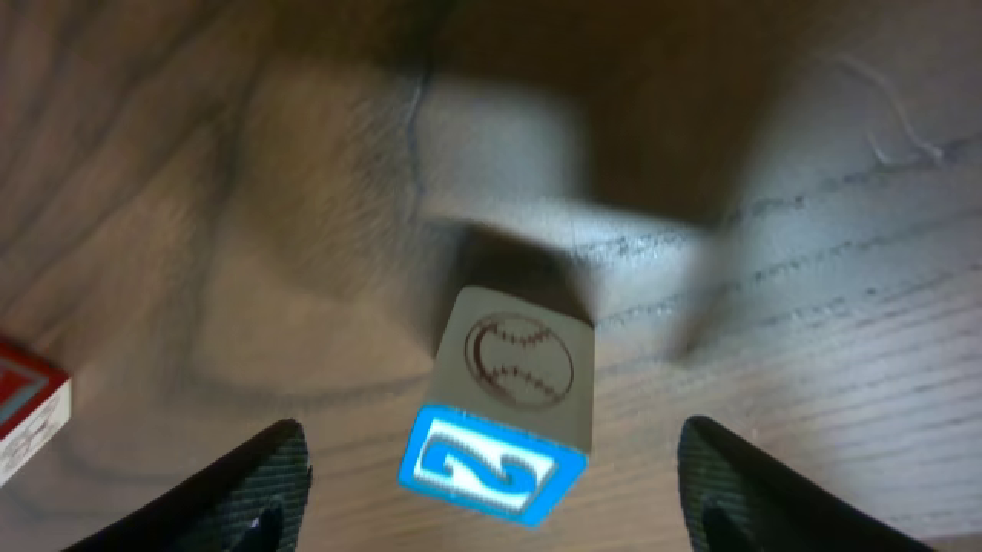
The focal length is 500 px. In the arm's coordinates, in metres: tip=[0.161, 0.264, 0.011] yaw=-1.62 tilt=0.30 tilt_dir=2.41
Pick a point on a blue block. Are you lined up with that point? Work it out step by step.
Blue block: at (479, 465)
Where the gripper would land: (485, 456)
Gap right in the image ≈ 0.001 m
Gap up in the image ≈ 0.006 m
Image right, in the arm's axes = (cos(yaw), sin(yaw)) = (cos(-1.62), sin(-1.62)) = (-0.049, -0.999)
Image up, in the arm's axes = (-sin(yaw), cos(yaw)) = (0.999, -0.049)
Move = gap right · image right + gap up · image up = 0.001 · (-0.049, -0.999) + 0.006 · (0.999, -0.049) = (0.006, -0.001) m
Goal = tip + move = (0.161, 0.264) + (0.006, -0.001) = (0.167, 0.263) m
Distance to move = √(0.006² + (-0.001)²) = 0.006 m
Lined up (within 0.02 m)? 0.006 < 0.02, so yes
